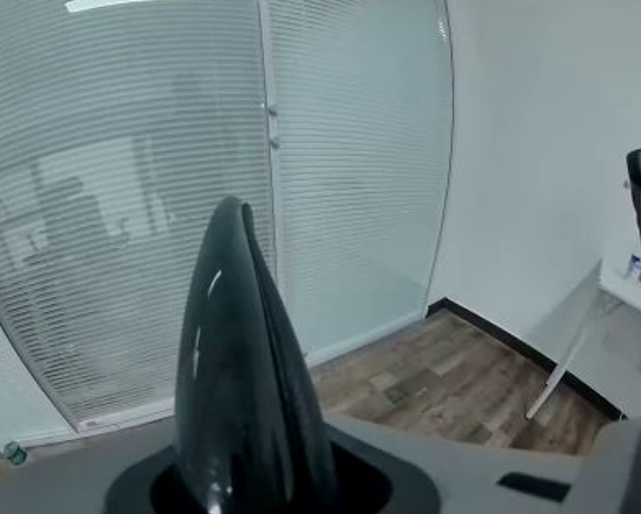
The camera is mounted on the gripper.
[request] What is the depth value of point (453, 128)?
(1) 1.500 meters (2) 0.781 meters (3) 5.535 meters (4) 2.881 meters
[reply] (1) 1.500 meters
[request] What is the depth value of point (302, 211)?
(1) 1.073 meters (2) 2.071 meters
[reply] (1) 1.073 meters
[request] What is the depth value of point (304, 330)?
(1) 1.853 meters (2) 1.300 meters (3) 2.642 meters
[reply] (2) 1.300 meters
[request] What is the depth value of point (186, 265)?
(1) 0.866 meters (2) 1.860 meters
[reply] (1) 0.866 meters
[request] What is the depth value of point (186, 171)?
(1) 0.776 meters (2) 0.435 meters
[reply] (1) 0.776 meters
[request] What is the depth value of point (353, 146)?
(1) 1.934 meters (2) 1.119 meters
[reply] (2) 1.119 meters
